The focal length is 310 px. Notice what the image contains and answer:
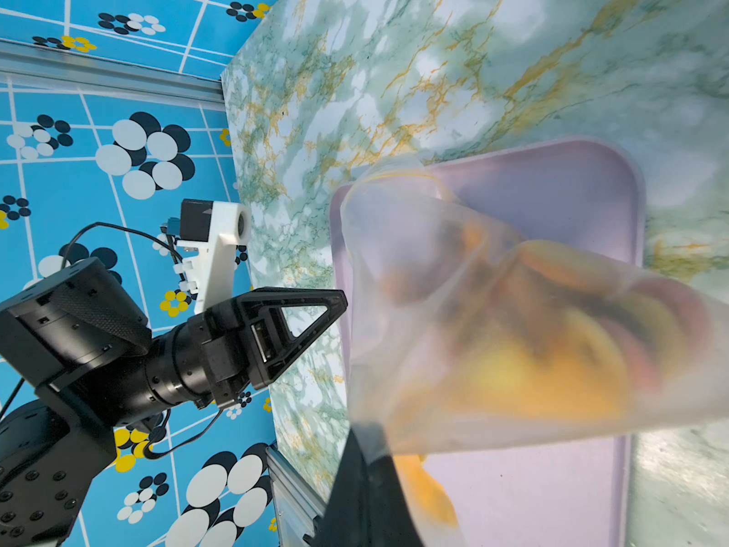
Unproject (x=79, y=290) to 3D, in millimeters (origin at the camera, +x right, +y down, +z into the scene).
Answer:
(-202, 11, 209)

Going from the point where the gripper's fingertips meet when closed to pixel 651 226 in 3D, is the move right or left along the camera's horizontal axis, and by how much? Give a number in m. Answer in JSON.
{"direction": "right", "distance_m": 0.153}

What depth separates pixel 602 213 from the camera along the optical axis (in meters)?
0.18

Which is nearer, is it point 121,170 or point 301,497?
point 121,170

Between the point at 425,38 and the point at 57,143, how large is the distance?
56.3cm

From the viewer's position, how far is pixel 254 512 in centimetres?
69.4

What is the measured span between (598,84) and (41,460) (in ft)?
1.32

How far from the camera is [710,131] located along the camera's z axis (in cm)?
14.4

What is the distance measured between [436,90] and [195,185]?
20.25 inches

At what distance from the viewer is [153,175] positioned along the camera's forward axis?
53.5 centimetres

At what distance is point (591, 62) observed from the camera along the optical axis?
17.0cm

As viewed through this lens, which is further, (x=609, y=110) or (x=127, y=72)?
(x=127, y=72)

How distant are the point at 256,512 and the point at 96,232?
0.64 meters

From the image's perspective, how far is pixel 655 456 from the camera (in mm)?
181

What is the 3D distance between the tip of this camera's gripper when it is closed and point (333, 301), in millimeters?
167

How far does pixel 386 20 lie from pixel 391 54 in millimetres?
27

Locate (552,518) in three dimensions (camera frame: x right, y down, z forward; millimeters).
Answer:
(136, 166, 229)

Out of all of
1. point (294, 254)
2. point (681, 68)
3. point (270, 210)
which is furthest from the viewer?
point (270, 210)

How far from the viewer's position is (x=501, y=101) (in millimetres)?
207

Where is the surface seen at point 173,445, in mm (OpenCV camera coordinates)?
(-367, 307, 579)

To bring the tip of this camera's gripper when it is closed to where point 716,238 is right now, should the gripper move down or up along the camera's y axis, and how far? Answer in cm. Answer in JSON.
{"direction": "up", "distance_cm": 6.4}

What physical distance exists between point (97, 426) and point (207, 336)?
105 millimetres

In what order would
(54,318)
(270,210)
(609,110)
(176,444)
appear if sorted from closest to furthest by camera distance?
(609,110), (54,318), (270,210), (176,444)

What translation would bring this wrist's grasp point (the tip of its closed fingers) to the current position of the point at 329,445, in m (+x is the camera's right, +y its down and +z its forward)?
(-0.051, 0.195, 0.373)

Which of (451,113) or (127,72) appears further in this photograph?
(127,72)

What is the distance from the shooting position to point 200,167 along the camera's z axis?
58.3cm

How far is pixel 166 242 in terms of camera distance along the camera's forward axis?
0.55m
